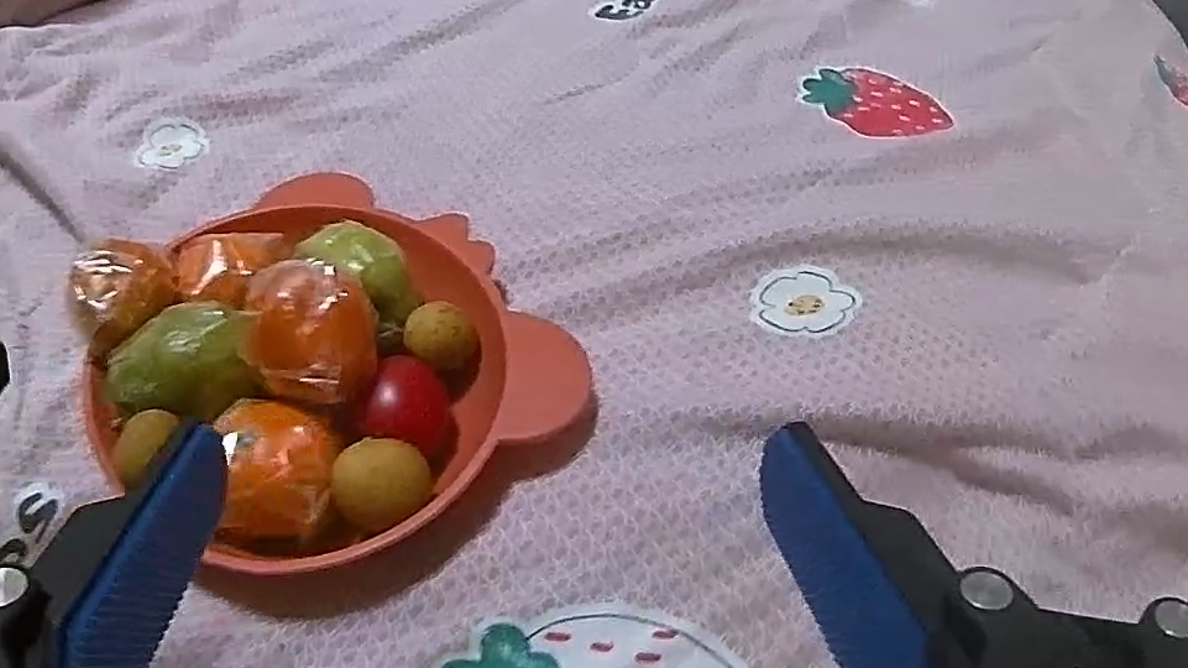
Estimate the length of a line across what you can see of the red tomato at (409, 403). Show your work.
Actual span ~ 2.3 cm
Edges: (372, 389), (450, 418)
Span in the image = sqrt((450 - 372)**2 + (418 - 389)**2) = 83 px
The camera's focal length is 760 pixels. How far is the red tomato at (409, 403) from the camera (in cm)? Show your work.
Distance from the camera = focal length * actual span / span in the image = 760 * 2.3 / 83 = 21.1 cm
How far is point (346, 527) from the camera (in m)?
0.190
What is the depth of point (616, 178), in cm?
28.9
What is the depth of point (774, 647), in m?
0.159
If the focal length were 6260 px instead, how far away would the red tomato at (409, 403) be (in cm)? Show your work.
Distance from the camera = focal length * actual span / span in the image = 6260 * 2.3 / 83 = 173.5 cm
